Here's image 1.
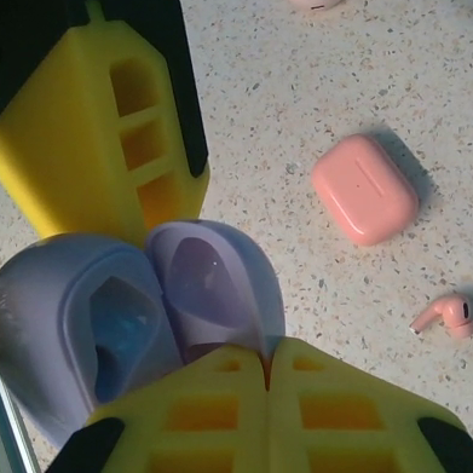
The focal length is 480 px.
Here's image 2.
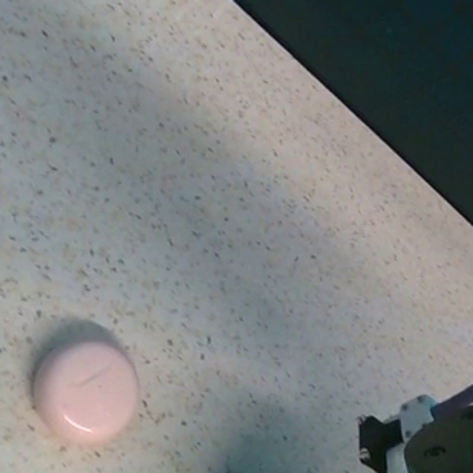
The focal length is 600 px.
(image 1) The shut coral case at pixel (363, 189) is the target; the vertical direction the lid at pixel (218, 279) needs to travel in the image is up.
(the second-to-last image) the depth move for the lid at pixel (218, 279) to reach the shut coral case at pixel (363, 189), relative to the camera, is farther
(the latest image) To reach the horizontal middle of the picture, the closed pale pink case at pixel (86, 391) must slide right.
